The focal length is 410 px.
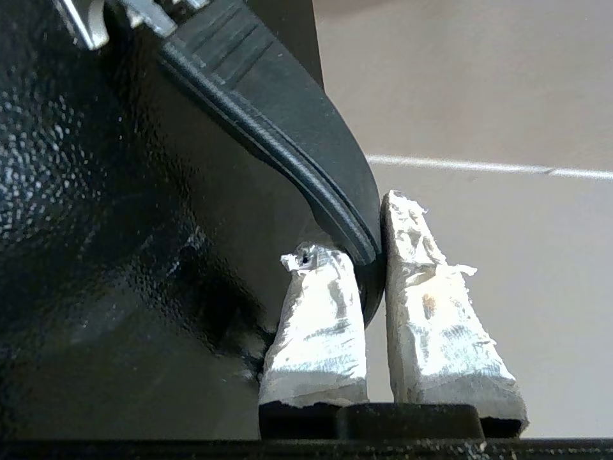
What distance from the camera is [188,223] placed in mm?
113

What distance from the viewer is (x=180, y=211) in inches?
4.34

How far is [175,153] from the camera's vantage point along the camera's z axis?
108 millimetres

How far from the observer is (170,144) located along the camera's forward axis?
0.107m

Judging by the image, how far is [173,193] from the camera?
0.108 m

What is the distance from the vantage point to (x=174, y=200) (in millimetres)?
108

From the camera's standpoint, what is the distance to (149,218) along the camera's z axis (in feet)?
0.340

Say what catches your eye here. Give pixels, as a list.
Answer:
- case (48,204)

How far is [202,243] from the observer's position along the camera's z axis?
11.9 cm
